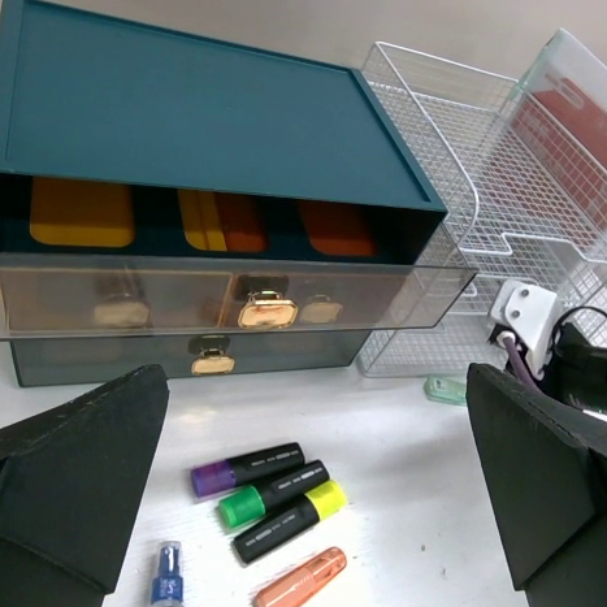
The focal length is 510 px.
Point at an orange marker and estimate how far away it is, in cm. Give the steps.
Location: (286, 594)
Edge pixels: (293, 571), (310, 597)
Apparent size = √((310 − 293)² + (597 − 571)²) = 31 px
True size ≈ 2.4 cm
Distance from the camera = focal length × true size ÷ apparent size = 510 × 2.4 ÷ 31 = 39.5 cm
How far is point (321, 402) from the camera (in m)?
0.540
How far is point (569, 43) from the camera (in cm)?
58.4
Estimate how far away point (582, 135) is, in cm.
58.6
